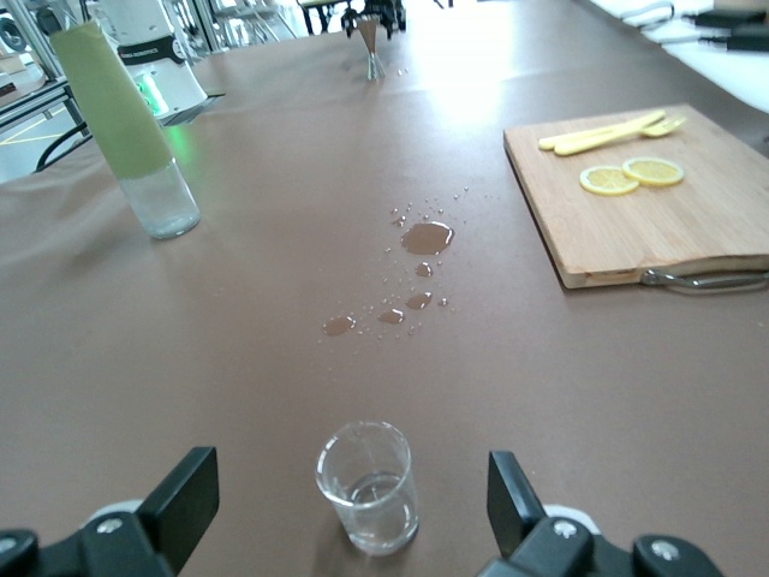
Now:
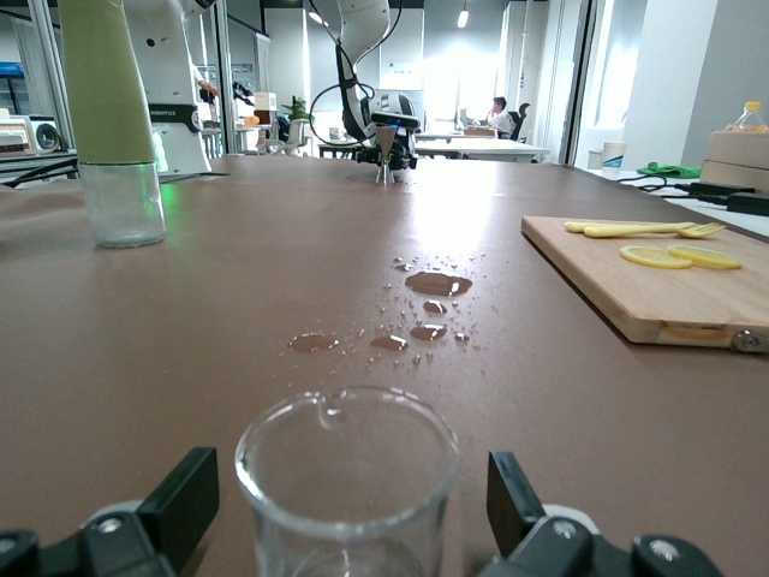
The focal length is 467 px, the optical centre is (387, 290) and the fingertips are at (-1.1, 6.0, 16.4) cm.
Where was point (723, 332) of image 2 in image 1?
[634, 273]
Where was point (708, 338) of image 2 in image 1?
[622, 279]
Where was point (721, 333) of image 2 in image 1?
[632, 274]
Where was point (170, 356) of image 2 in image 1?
[247, 354]
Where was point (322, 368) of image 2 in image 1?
[348, 350]
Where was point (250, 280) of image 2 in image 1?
[282, 261]
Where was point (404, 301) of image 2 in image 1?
[400, 266]
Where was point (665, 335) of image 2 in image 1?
[590, 282]
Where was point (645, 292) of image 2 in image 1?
[585, 236]
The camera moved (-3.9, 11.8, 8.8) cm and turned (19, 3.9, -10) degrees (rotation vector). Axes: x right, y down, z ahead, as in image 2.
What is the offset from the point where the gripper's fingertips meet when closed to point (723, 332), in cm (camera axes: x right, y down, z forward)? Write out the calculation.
In image 1: (634, 273)
Lens distortion: small
Without the rotation = (634, 273) rotated by (-19, -3.9, 10) degrees = (593, 472)
Disparity in y = 472 − 332 = 140 px
Pixels from centre = 472 − 290 = 182 px
Depth = (focal length × move down − pixels from centre × move ahead) ÷ disparity = (467 × 11.8 − 182 × 8.8) ÷ 140 = (5510.6 − 1601.6) ÷ 140 = 3909 ÷ 140 = 27.9 cm
Right of the camera ≈ 20.4 cm
Down from the camera ≈ 2.6 cm
Offset = (right, down, depth) − fingertips = (20.4, 2.6, 27.9) − (-1.1, 6.0, 16.4) = (21.5, -3.4, 11.5) cm
Would the fingertips close on that exact spot? no
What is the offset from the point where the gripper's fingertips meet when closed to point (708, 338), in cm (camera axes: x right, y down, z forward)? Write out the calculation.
In image 1: (622, 279)
Lens distortion: small
Without the rotation = (622, 279) rotated by (-19, -3.9, 10) degrees = (581, 476)
Disparity in y = 476 − 338 = 138 px
Pixels from centre = 476 − 290 = 186 px
Depth = (focal length × move down − pixels from centre × move ahead) ÷ disparity = (467 × 11.8 − 186 × 8.8) ÷ 138 = (5510.6 − 1636.8) ÷ 138 = 3873.8 ÷ 138 = 28.1 cm
Right of the camera ≈ 19.6 cm
Down from the camera ≈ 2.9 cm
Offset = (right, down, depth) − fingertips = (19.6, 2.9, 28.1) − (-1.1, 6.0, 16.4) = (20.7, -3.1, 11.7) cm
Would the fingertips close on that exact spot? no
